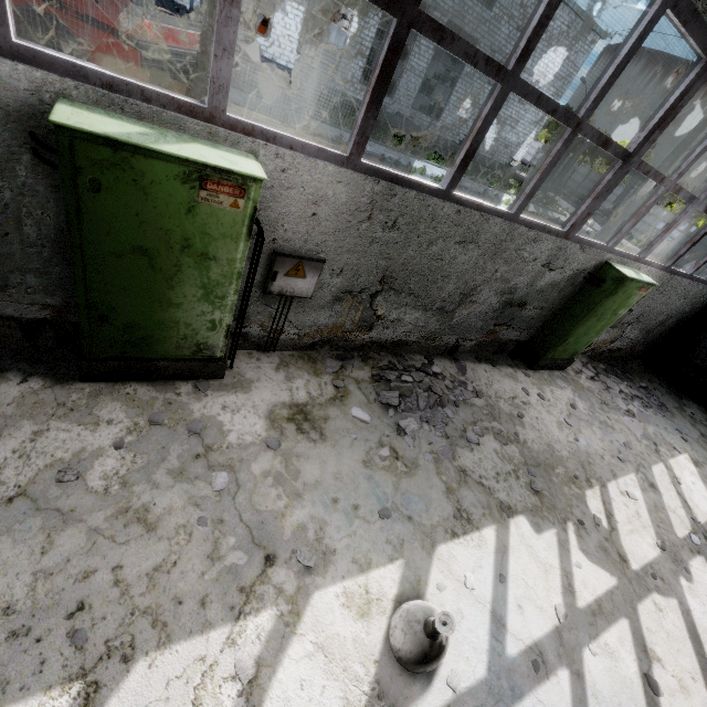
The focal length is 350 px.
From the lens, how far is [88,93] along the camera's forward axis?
8.16 ft

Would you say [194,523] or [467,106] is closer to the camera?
[194,523]

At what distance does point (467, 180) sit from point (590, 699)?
85.2ft

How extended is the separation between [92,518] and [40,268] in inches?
88.5

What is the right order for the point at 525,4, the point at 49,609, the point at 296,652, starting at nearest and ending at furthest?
the point at 49,609 → the point at 296,652 → the point at 525,4

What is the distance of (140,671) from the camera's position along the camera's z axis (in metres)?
2.41

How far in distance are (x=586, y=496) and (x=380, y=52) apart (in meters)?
6.34

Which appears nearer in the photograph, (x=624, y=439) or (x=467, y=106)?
(x=624, y=439)

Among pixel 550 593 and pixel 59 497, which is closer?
pixel 59 497

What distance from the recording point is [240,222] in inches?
121

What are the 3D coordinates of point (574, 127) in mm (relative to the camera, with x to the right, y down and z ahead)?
(2629, -2681, 4195)

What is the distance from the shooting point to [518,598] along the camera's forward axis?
3844 mm

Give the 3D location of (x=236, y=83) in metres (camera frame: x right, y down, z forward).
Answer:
(-5.52, -12.80, 16.75)

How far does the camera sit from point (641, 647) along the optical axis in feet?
13.1

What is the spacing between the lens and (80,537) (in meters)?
2.78

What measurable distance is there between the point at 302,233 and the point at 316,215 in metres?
0.25

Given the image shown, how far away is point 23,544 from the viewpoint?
2627mm

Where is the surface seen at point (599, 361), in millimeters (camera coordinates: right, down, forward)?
(6687, 225, 9617)

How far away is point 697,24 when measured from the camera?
3.80 m

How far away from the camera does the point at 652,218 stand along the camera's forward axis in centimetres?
3847

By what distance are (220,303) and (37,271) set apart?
1580mm

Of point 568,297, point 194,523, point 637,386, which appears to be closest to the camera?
point 194,523

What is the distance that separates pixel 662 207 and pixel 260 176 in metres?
51.3
